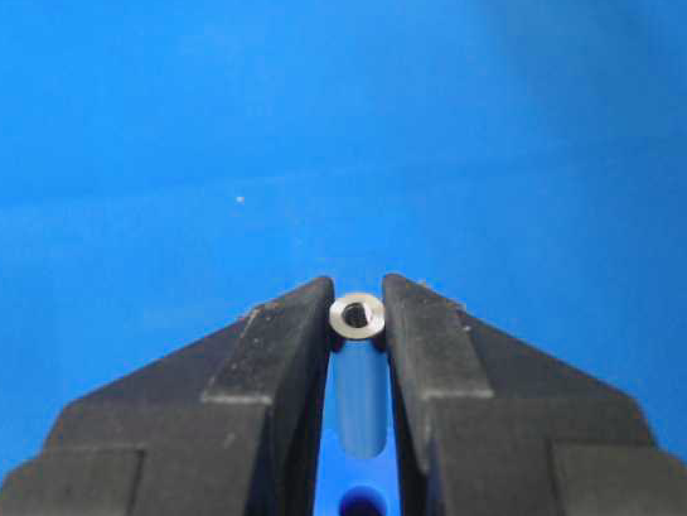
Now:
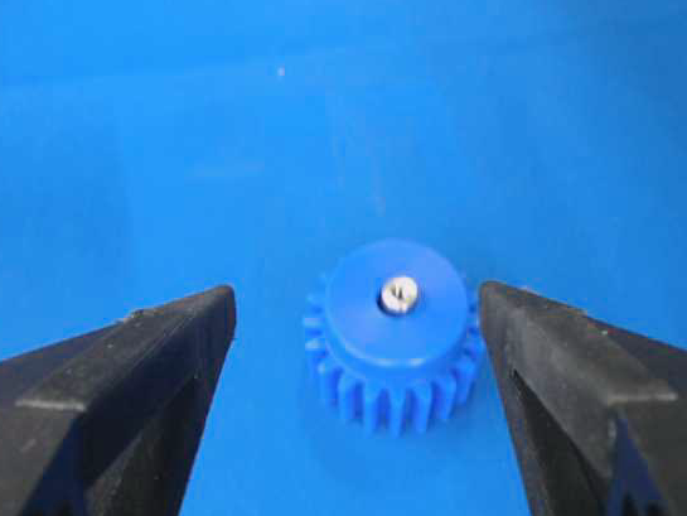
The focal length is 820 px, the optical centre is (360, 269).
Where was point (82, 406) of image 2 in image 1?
on the gripper
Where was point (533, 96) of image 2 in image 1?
[519, 234]
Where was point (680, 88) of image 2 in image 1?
[680, 227]
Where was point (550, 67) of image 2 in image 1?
[537, 200]
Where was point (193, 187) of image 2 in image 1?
[135, 342]
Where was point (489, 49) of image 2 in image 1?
[470, 178]
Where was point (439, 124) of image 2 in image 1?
[415, 266]
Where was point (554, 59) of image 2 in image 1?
[541, 191]
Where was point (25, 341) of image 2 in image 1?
out of view
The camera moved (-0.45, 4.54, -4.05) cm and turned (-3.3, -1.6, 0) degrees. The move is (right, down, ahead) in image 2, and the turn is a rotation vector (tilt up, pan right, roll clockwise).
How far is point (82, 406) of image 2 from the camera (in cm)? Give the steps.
Match in image 1: it moves with the camera, so can't triangulate
Estimated depth ≈ 9.5 cm
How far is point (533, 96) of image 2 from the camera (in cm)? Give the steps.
Match in image 1: (519, 234)
Lens distortion: small
Corrected for the turn = (519, 234) rotated by (3.3, 1.6, 0) degrees = (544, 186)
Parallax in y = 186 - 96 = 90 px
Pixels from centre = 186 - 269 = -83 px
Depth = (focal length × move down - pixels from centre × move ahead) / parallax = (820 × 4.54 - (-83) × (-4.05)) / 90 = (3722.8 - 336.15) / 90 = 3386.65 / 90 = 37.6 cm
